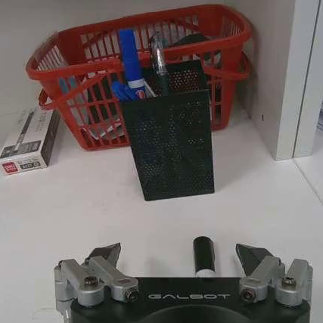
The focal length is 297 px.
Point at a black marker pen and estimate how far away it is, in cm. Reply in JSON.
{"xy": [203, 257], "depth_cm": 23.0}
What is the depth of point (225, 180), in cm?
30.9
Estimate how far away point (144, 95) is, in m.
0.274
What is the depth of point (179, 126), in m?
0.246
